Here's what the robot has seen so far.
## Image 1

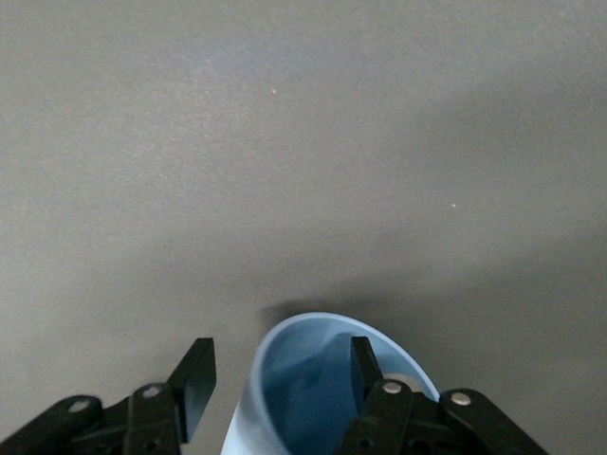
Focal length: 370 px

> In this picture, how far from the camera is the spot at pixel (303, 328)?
16.7 cm
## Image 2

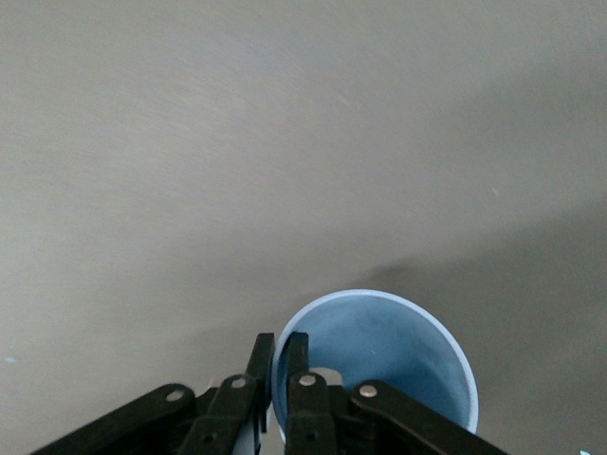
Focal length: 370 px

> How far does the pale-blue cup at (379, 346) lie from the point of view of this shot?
17.8 cm
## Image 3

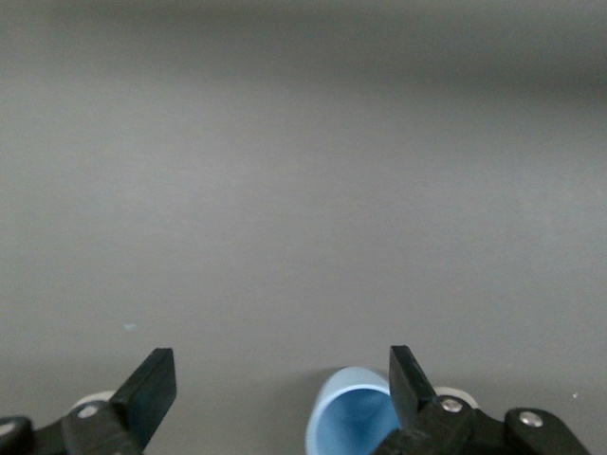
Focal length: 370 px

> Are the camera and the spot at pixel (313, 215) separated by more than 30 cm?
Yep
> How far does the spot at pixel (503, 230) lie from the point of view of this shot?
36.6 cm
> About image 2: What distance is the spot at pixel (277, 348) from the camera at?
14.9 cm
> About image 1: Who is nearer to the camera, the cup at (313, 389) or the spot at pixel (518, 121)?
The spot at pixel (518, 121)
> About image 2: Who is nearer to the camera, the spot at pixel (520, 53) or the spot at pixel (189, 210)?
The spot at pixel (520, 53)
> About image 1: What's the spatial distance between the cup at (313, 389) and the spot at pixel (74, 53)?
18.8 cm
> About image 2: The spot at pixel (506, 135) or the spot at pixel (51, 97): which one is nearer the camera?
The spot at pixel (506, 135)
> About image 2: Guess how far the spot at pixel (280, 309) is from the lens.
22.7 cm
